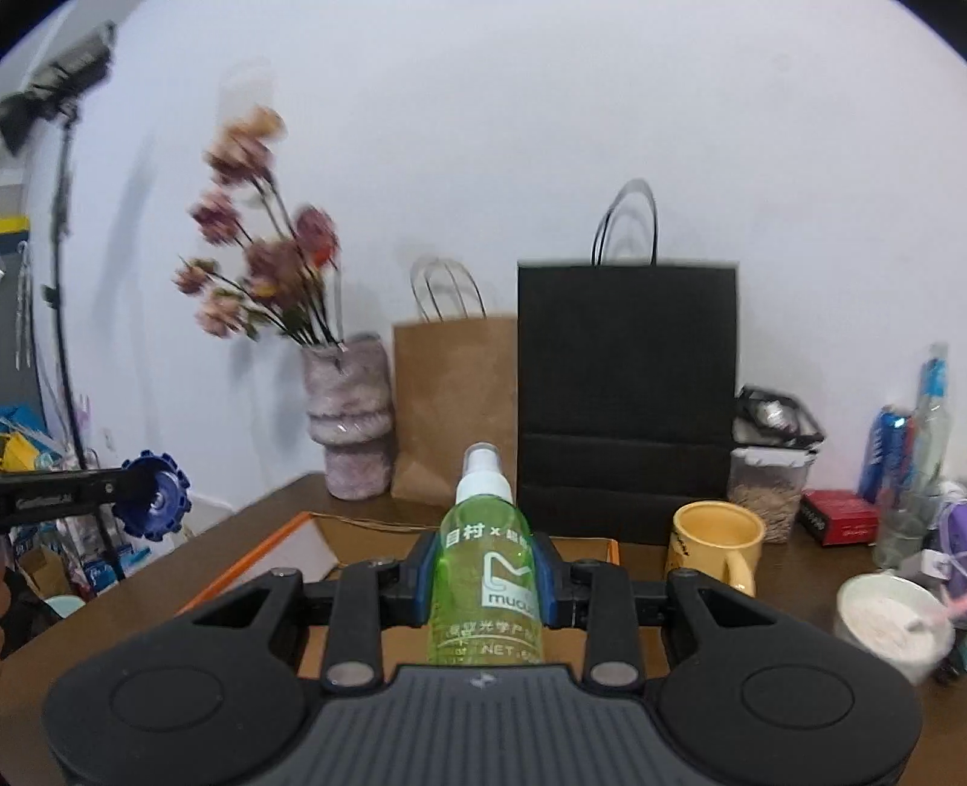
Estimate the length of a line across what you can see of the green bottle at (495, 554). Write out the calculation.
Physical size ≈ 2.6 cm
Edges: (438, 554), (532, 554)
Apparent size = 532 - 438 = 94 px
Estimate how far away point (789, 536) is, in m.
0.462
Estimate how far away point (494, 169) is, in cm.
55.7
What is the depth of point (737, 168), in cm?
44.1
